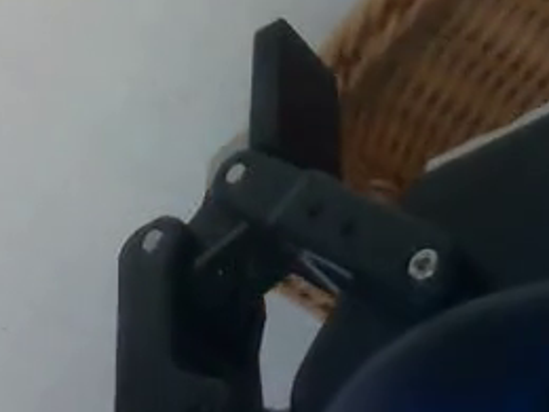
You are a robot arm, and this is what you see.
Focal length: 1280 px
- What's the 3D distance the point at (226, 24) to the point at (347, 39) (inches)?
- 3.1 in
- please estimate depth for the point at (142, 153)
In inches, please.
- 17.5 in
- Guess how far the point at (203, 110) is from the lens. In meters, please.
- 0.433 m
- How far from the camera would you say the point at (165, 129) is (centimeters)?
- 43.9 cm
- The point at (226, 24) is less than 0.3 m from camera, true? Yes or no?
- No
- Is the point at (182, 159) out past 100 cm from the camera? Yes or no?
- No
